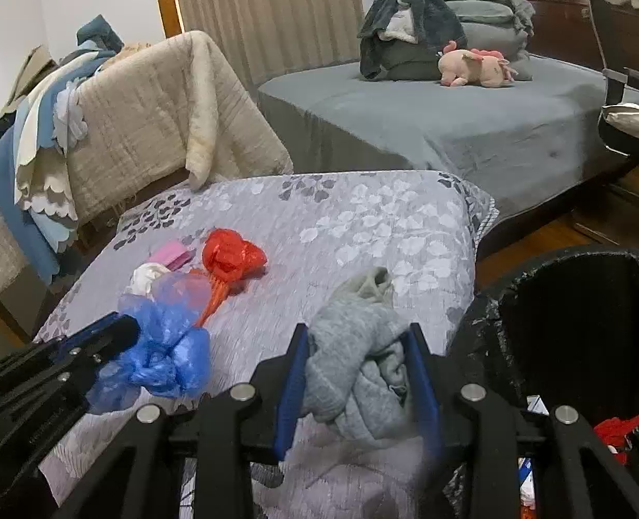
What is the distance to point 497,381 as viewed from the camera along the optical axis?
171 millimetres

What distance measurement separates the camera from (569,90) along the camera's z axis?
85.7 cm

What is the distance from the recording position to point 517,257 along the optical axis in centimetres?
89.9

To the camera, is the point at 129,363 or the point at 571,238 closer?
the point at 129,363

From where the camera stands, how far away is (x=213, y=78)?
1.669 feet

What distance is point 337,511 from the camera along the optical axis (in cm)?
14.7

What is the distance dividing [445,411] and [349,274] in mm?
235

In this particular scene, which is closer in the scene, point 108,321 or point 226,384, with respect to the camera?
point 108,321

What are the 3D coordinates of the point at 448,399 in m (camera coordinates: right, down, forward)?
(0.033, 0.038, 0.074)

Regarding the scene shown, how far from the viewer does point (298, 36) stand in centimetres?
209.7

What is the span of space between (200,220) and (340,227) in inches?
9.16

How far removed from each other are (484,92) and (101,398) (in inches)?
47.17

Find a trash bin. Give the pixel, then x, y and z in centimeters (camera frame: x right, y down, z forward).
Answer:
[589,263], at (25.0, 0.5, 21.8)

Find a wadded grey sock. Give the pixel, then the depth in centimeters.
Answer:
(357, 367), 11.0 centimeters

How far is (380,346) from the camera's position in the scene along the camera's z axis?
116mm

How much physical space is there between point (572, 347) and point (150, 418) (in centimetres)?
33.9

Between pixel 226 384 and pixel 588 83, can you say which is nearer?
pixel 226 384

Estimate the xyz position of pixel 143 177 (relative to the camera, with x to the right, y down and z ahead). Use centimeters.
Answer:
(-37.4, -16.7, 58.0)

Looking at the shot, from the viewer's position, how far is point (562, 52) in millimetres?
1418
